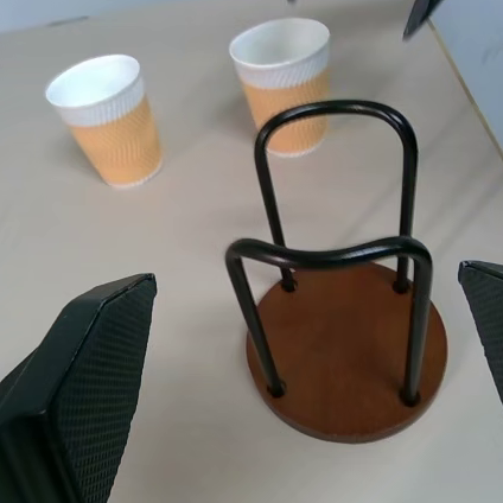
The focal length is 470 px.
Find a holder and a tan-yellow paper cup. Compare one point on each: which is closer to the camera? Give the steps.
Holder: at (337, 331), depth: about 25.1 cm
Tan-yellow paper cup: at (128, 132), depth: about 34.5 cm
Depths: 25.1 < 34.5
Closer: holder
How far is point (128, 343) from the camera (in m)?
0.086
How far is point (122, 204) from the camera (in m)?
0.358
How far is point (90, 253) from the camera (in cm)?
33.1
